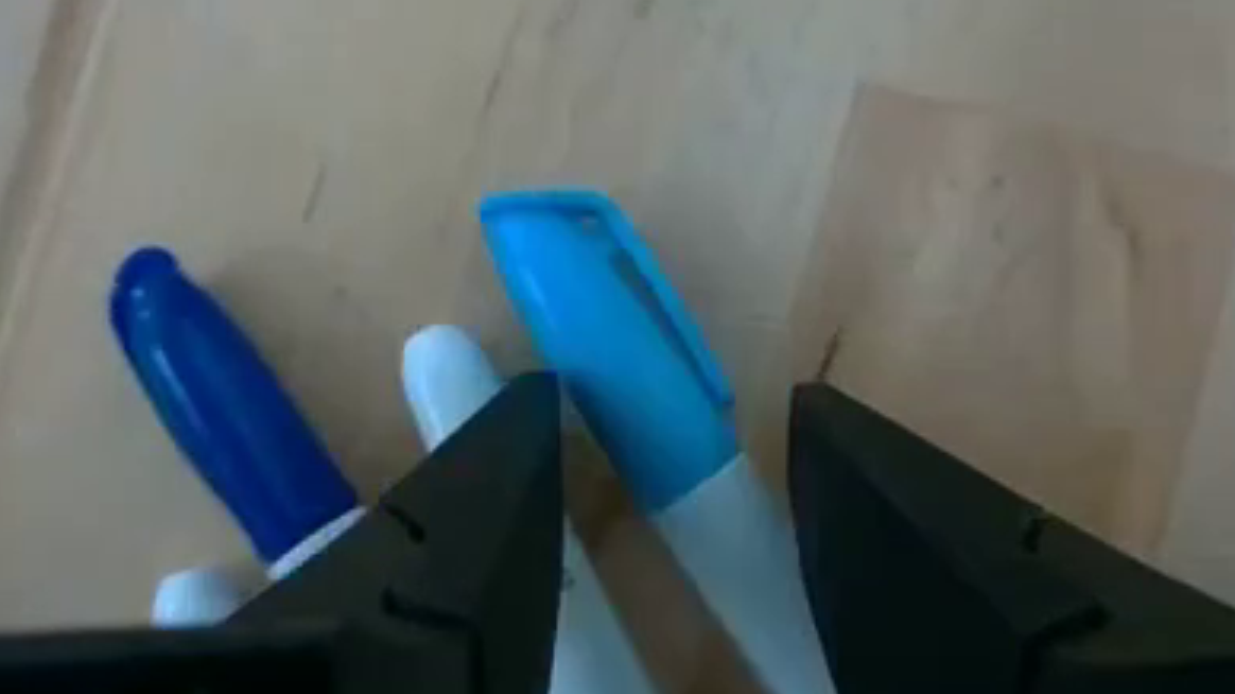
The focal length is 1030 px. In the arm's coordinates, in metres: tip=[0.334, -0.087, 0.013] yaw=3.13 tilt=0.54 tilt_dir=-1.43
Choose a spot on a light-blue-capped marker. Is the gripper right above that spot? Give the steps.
Light-blue-capped marker: at (606, 326)
Spot straight below the gripper: (686, 425)
Gap right in the picture ≈ -0.008 m
Gap up in the picture ≈ 0.010 m
Picture right, in the arm's axes = (cos(yaw), sin(yaw)) = (cos(3.13), sin(3.13)) = (-1.000, 0.012)
Picture up, in the arm's axes = (-sin(yaw), cos(yaw)) = (-0.012, -1.000)
Move = gap right × picture right + gap up × picture up = -0.008 × (-1.000, 0.012) + 0.010 × (-0.012, -1.000) = (0.008, -0.010) m
Goal = tip + move = (0.334, -0.087) + (0.008, -0.010) = (0.342, -0.097) m
Length of the move = √(0.008² + (-0.010)²) = 0.013 m
Lined up (within 0.02 m)? 0.013 < 0.02, so yes
